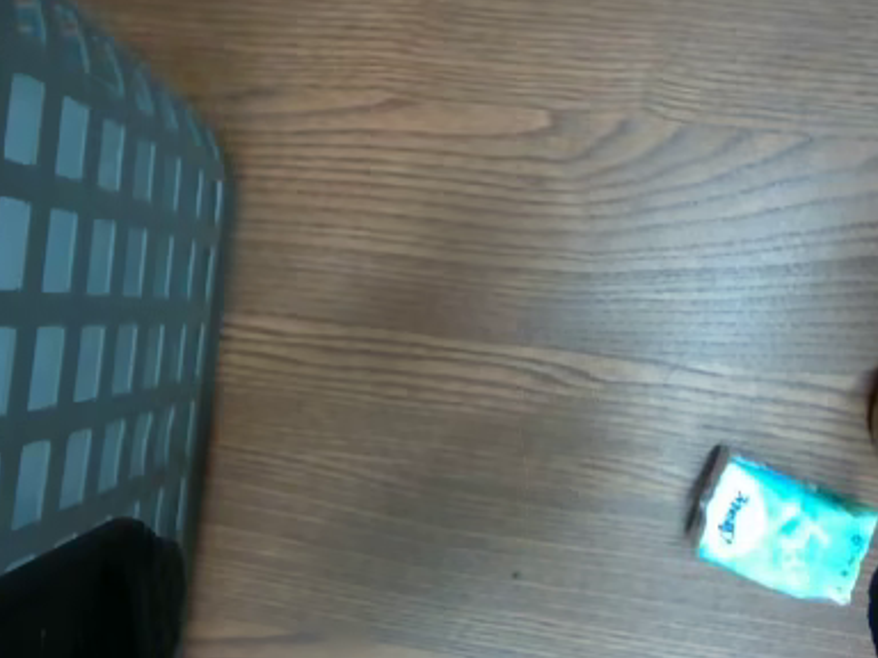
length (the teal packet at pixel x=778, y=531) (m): 0.078
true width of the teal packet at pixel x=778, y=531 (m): 0.049
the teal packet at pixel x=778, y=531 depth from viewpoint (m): 0.343
